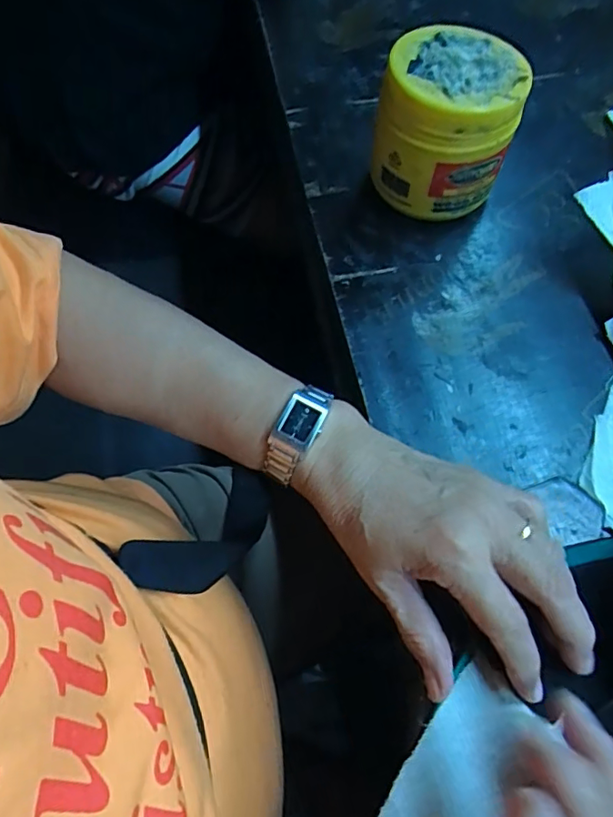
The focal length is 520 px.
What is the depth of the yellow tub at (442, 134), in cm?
36.3
